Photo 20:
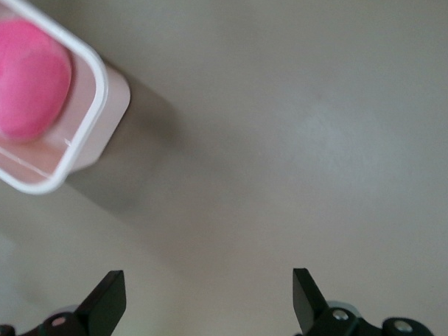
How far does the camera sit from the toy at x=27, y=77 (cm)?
42.9 cm

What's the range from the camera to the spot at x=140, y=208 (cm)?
56.0 cm

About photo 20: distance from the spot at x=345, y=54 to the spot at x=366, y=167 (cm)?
19.4 cm

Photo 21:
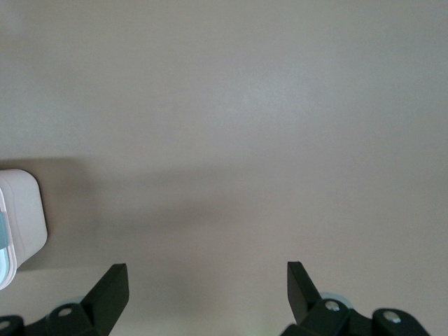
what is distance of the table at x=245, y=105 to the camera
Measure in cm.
57.9 cm

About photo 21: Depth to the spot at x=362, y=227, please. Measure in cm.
61.5 cm

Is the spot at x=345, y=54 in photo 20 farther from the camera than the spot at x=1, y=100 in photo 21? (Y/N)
N

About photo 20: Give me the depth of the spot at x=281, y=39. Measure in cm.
47.8 cm

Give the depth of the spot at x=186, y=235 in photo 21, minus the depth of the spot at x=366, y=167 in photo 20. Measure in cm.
13.5 cm

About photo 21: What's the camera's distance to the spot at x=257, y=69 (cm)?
56.8 cm

